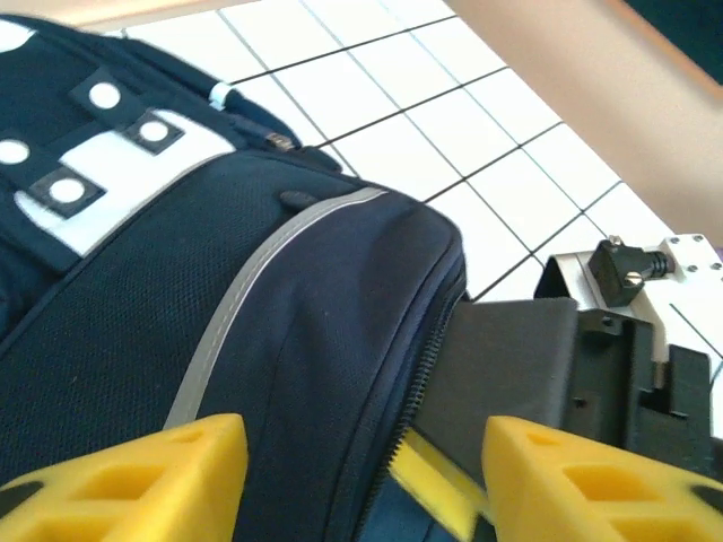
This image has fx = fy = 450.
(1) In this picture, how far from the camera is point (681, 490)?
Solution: 0.062 m
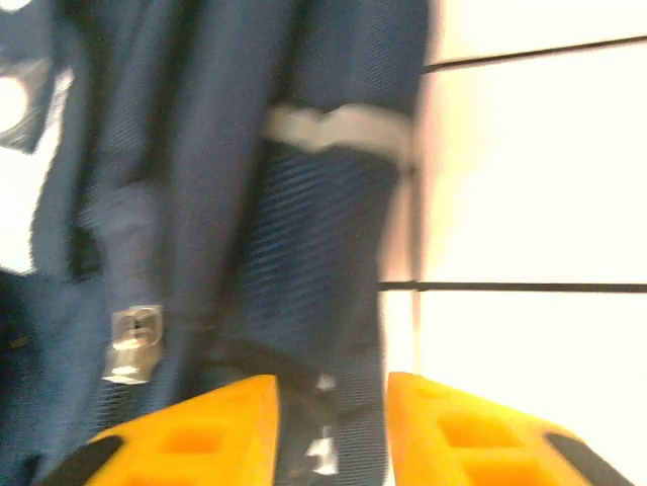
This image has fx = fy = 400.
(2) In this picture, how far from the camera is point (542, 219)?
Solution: 0.161 m
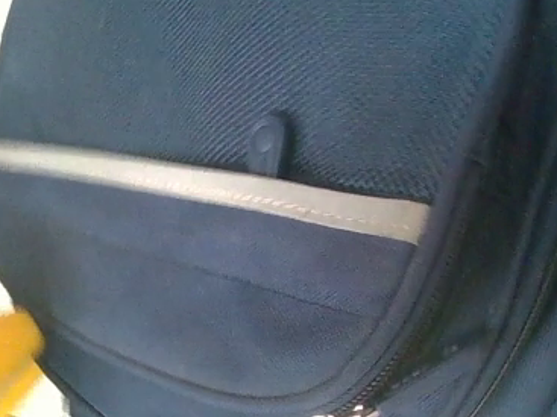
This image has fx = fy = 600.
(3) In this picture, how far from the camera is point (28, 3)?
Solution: 0.277 m
